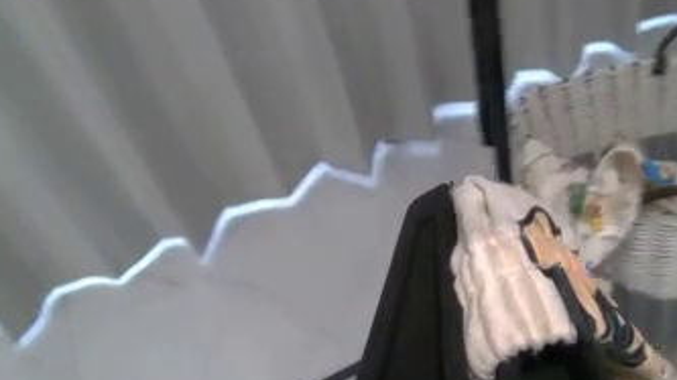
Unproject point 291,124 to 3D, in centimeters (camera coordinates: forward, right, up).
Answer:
(147.1, -9.8, 14.0)

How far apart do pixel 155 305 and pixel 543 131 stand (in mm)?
889

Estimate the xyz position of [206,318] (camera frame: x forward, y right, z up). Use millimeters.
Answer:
(1369, -267, -265)

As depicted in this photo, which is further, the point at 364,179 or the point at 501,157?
the point at 364,179

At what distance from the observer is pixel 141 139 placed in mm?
1331

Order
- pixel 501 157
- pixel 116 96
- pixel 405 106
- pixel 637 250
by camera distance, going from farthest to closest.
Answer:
pixel 405 106 → pixel 116 96 → pixel 501 157 → pixel 637 250

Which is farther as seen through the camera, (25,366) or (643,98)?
(25,366)

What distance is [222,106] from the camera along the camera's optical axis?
1.375 m

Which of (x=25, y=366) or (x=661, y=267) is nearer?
(x=661, y=267)

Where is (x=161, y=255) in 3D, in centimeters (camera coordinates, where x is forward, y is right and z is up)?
(150.8, -39.0, -14.8)

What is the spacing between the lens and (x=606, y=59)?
1671 millimetres

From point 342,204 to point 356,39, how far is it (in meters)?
0.369

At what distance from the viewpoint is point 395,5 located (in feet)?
4.417

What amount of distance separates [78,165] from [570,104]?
0.925 meters

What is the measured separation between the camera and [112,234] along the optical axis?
56.56 inches

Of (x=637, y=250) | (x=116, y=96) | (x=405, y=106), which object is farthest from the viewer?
(x=405, y=106)

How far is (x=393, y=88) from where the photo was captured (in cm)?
148.6

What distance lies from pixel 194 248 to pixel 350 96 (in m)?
0.479

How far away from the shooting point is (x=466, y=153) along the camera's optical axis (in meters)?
1.551

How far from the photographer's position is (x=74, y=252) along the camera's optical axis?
1.431 meters

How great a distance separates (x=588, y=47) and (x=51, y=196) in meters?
1.301

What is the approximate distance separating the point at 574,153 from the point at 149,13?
2.556ft

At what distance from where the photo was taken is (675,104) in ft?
3.093
